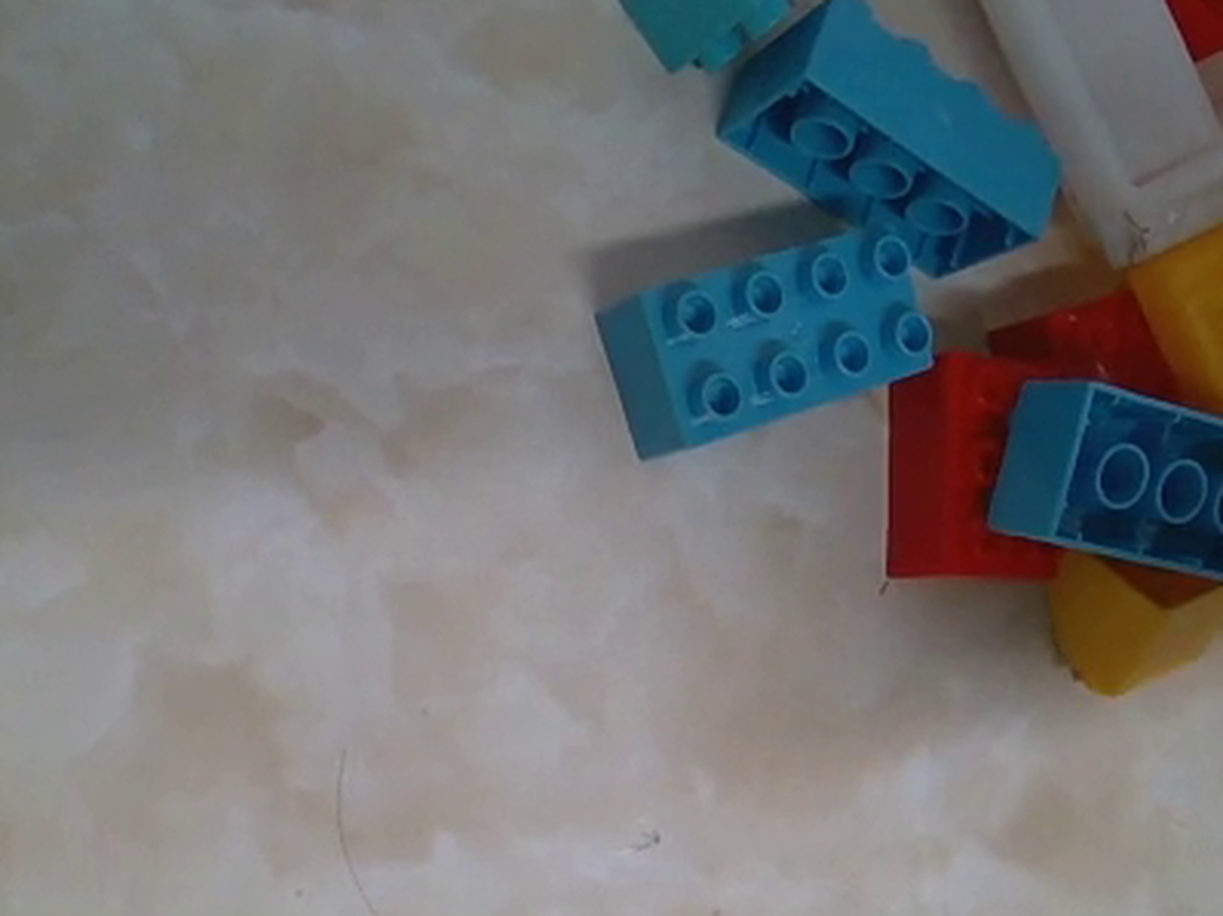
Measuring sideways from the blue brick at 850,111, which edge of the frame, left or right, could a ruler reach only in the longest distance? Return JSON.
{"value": "left"}
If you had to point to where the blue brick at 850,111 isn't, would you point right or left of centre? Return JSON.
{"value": "left"}
